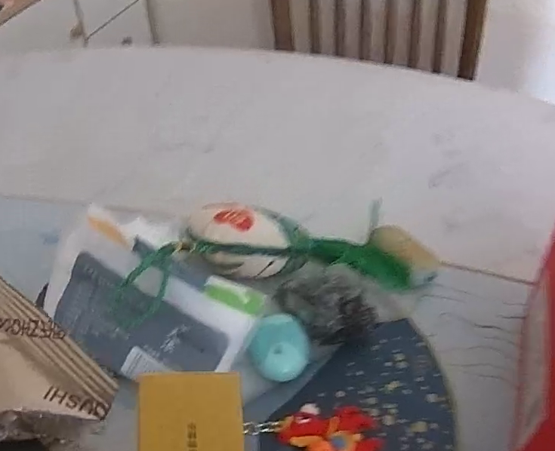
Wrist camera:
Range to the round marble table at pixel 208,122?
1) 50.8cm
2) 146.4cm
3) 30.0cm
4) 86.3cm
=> 1
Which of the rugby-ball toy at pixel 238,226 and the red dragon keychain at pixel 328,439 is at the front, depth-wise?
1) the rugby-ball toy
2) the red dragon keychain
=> 2
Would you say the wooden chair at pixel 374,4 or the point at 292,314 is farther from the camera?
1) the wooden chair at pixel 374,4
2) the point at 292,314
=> 1
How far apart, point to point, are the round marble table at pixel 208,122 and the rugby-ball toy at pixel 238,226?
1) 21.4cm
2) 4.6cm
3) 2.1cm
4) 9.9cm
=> 1
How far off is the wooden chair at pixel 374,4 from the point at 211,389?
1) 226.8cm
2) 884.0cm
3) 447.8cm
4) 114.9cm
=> 4
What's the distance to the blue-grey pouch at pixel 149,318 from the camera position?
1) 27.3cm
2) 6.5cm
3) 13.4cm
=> 1
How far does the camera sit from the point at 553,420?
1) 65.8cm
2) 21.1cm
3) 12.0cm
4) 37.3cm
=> 2
